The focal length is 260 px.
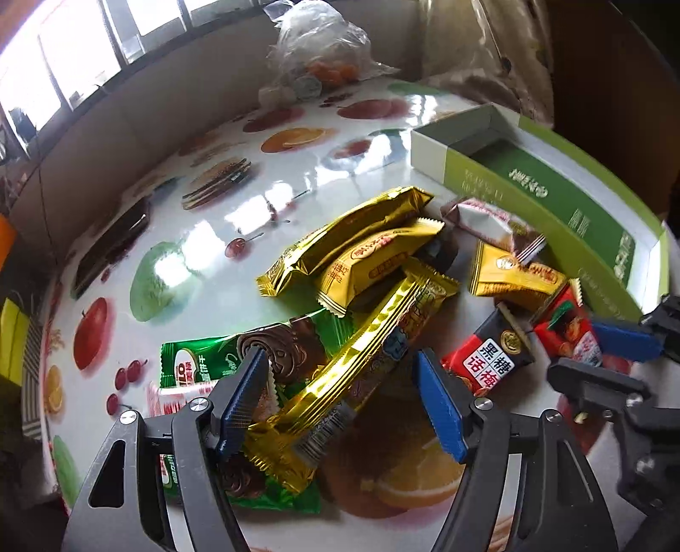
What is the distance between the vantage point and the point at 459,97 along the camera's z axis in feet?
0.956

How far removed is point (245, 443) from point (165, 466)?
0.073 metres

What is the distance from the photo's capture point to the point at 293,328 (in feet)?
0.424

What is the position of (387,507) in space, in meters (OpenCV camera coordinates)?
(0.023, 0.106, 0.090)

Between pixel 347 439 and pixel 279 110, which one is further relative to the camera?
pixel 279 110

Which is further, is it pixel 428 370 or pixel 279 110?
pixel 279 110

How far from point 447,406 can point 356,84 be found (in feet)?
1.641

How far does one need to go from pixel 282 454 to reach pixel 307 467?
0.041ft

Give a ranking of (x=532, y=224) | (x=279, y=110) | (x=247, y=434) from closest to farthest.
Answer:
(x=247, y=434), (x=532, y=224), (x=279, y=110)

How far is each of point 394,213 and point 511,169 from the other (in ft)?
0.474

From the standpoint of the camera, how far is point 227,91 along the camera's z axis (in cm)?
36.4

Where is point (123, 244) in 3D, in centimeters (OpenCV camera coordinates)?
(-26.7, -5.0, 24.2)

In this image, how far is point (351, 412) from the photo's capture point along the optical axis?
3.87 inches

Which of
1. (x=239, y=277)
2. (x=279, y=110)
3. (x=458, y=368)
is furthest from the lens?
(x=279, y=110)

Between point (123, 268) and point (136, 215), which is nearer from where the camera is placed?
point (123, 268)

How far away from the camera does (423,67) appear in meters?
0.486

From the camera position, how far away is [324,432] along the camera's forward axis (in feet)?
0.307

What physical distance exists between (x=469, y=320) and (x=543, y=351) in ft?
0.170

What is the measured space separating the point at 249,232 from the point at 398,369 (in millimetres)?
150

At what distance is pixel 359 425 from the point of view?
0.375 feet

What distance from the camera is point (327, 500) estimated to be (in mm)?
96

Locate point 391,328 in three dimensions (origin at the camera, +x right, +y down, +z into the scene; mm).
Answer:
(23, 19, 111)

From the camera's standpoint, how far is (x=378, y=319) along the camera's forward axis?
0.116m
